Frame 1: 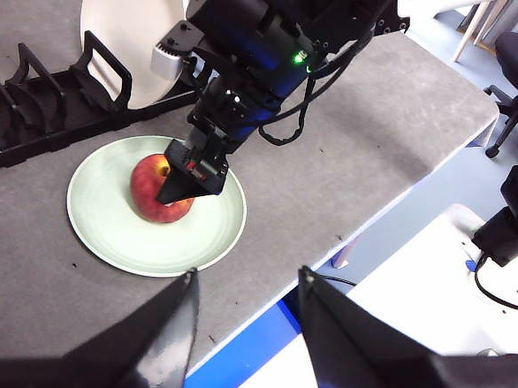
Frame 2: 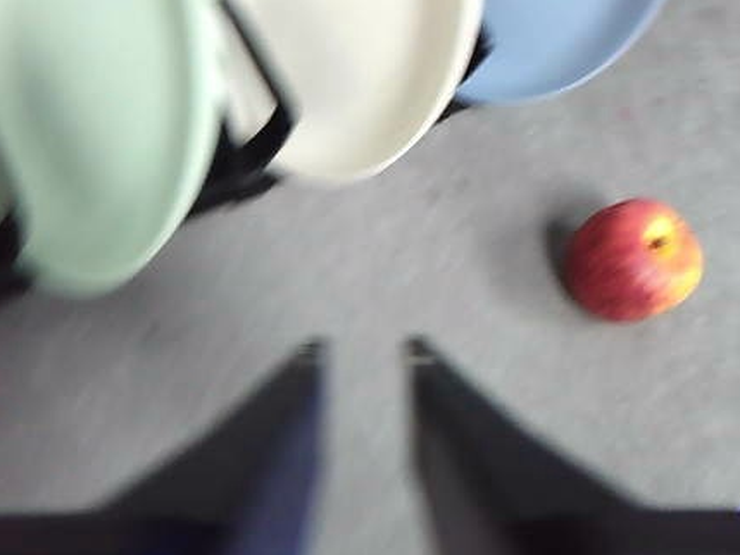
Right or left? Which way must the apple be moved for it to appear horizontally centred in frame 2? Left.
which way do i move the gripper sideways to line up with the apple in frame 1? Left.
